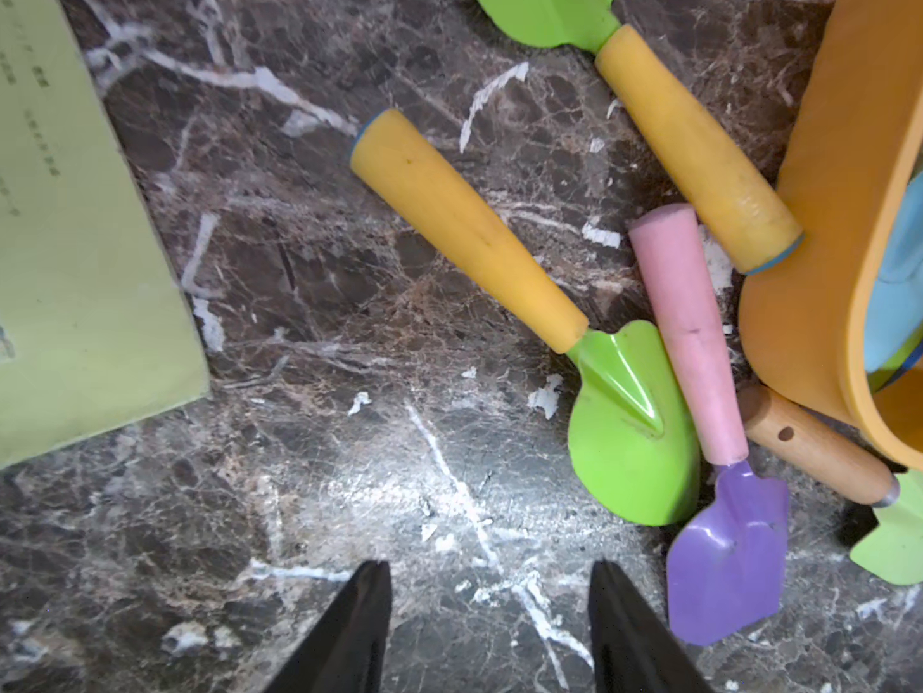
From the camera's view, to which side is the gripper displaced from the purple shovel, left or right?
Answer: Left.
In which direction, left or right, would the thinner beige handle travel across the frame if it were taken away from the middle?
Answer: Right.
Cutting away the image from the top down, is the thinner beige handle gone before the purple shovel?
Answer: Yes.
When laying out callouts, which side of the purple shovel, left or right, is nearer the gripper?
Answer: Left.
